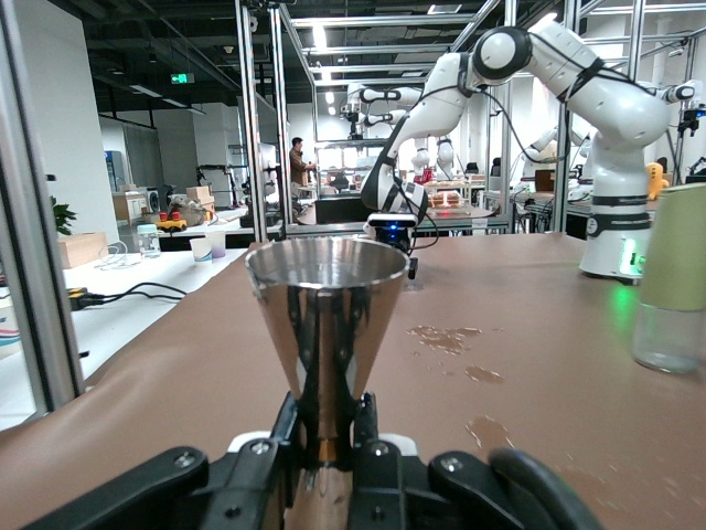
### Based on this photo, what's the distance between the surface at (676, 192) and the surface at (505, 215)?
184.4 cm

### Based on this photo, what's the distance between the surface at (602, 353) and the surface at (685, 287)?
14.1 cm

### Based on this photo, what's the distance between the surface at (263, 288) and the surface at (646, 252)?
60.8 cm

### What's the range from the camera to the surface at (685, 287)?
51.7 cm

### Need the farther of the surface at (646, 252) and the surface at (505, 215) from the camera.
the surface at (505, 215)

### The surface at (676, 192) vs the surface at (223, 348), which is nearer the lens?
the surface at (676, 192)

